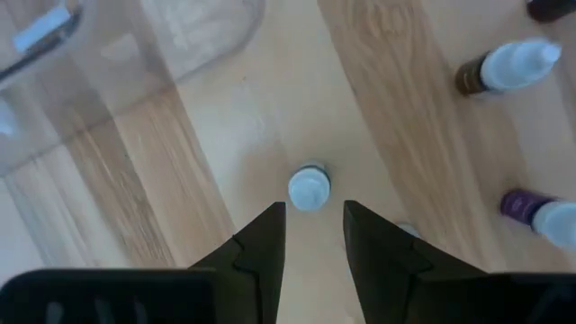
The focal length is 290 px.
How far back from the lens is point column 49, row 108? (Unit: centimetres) ~17.4 centimetres
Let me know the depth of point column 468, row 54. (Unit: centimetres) ~14.3 centimetres
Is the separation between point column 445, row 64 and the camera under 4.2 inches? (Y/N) N
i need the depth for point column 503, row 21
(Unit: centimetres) ~13.9 centimetres
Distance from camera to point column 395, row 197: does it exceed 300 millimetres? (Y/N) N
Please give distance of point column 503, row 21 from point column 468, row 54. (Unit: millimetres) ~21 millimetres
